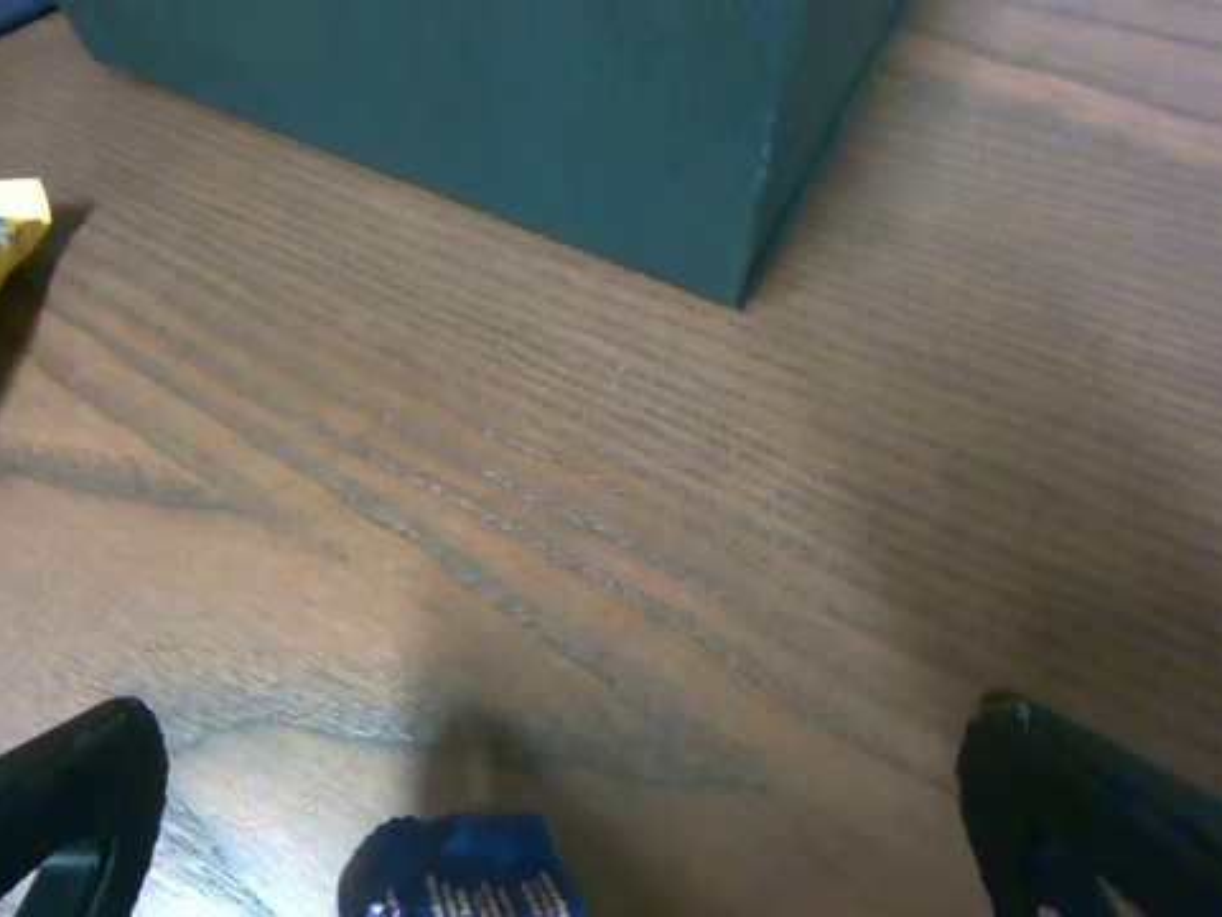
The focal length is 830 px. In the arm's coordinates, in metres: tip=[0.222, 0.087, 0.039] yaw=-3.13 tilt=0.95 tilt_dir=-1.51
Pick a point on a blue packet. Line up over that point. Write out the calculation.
Blue packet: pixel (456, 864)
Spot straight below the gripper: (575, 811)
Error right in the image ≈ -0.016 m
Error up in the image ≈ -0.010 m
Image right, in the arm's axes = (cos(yaw), sin(yaw)) = (cos(-3.13), sin(-3.13)) = (-1.000, -0.012)
Image up, in the arm's axes = (-sin(yaw), cos(yaw)) = (0.012, -1.000)
Move = error right × image right + error up × image up = -0.016 × (-1.000, -0.012) + (-0.010) × (0.012, -1.000) = (0.016, 0.010) m
Goal = tip + move = (0.222, 0.087) + (0.016, 0.010) = (0.238, 0.097) m
Distance to move = √(0.016² + 0.010²) = 0.019 m
Lined up already (within 0.02 m)? 0.019 < 0.02, so yes
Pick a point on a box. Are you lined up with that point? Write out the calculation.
Box: pixel (627, 123)
Spot straight below the gripper: (575, 811)
Error right in the image ≈ 0.012 m
Error up in the image ≈ 0.111 m
Image right, in the arm's axes = (cos(yaw), sin(yaw)) = (cos(-3.13), sin(-3.13)) = (-1.000, -0.012)
Image up, in the arm's axes = (-sin(yaw), cos(yaw)) = (0.012, -1.000)
Move = error right × image right + error up × image up = 0.012 × (-1.000, -0.012) + 0.111 × (0.012, -1.000) = (-0.011, -0.111) m
Goal = tip + move = (0.222, 0.087) + (-0.011, -0.111) = (0.211, -0.024) m
Distance to move = √((-0.011)² + (-0.111)²) = 0.112 m
Lined up (within 0.02 m)? 0.112 ≥ 0.02, so no
